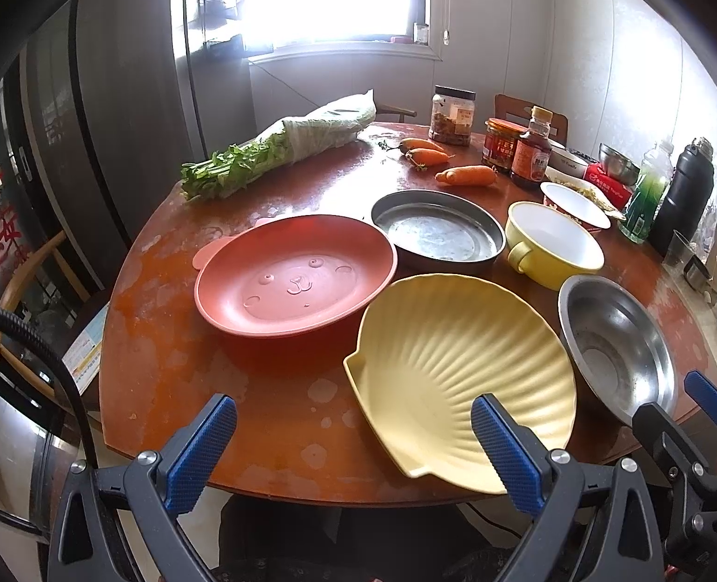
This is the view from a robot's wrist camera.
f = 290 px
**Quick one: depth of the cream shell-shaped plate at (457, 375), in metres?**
0.172

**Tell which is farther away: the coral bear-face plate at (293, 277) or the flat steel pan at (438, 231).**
flat steel pan

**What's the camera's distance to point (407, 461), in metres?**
0.116

